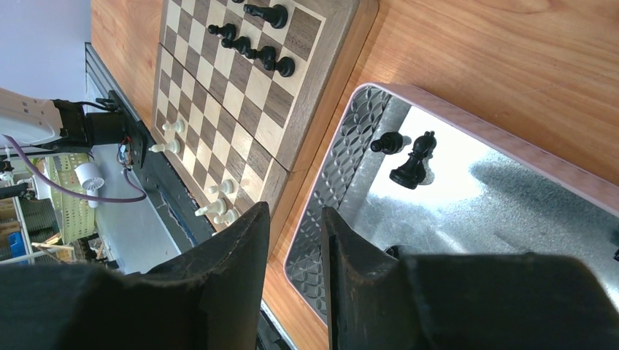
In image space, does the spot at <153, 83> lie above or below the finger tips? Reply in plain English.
In the frame, the spot at <153, 83> is above the finger tips.

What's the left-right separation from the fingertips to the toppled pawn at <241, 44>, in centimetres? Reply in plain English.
Compared with the fingertips, the toppled pawn at <241, 44> sits off to the side by 5.2 cm to the left.

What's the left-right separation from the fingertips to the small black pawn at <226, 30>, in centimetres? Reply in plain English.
Compared with the fingertips, the small black pawn at <226, 30> sits off to the side by 6.9 cm to the left.

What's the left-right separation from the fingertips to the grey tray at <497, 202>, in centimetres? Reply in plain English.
Compared with the fingertips, the grey tray at <497, 202> sits off to the side by 11.6 cm to the right.

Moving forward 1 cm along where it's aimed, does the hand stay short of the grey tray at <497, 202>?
yes

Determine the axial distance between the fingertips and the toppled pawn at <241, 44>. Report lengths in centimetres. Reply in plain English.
The approach depth from the fingertips to the toppled pawn at <241, 44> is about 18.2 cm.

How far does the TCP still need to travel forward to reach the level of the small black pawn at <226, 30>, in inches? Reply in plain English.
Looking down the gripper's axis, the fingertips are behind the small black pawn at <226, 30> by 8.0 in.

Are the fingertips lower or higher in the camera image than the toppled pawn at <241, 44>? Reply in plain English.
In the camera image, the fingertips appear lower than the toppled pawn at <241, 44>.

